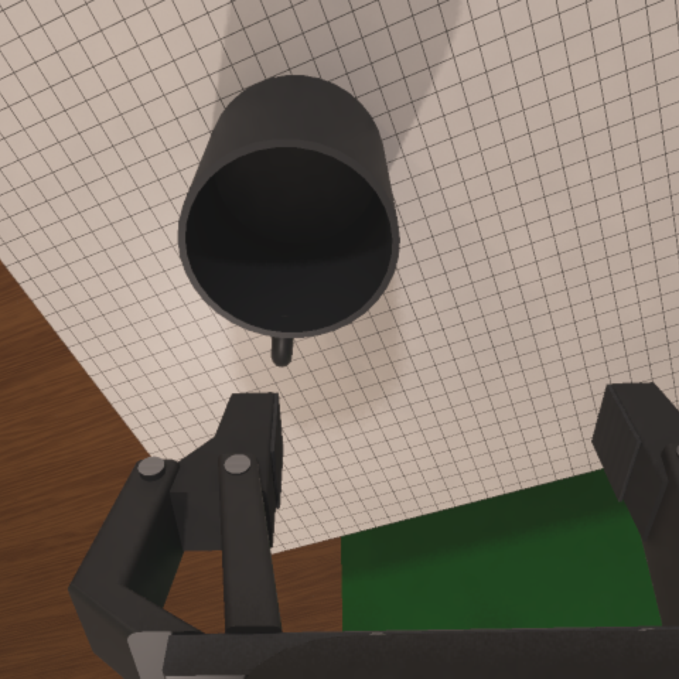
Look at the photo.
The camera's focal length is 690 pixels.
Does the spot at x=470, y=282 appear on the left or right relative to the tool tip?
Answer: Right.
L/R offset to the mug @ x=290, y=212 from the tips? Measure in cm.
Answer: Left by 3.9cm.
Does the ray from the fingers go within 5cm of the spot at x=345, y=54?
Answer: Yes.
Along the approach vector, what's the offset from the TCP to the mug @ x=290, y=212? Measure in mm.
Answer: Around 213mm.
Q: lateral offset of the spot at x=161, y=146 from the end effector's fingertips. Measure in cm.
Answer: Left by 10.1cm.
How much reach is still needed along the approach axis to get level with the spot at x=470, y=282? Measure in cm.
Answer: Around 21.6cm.
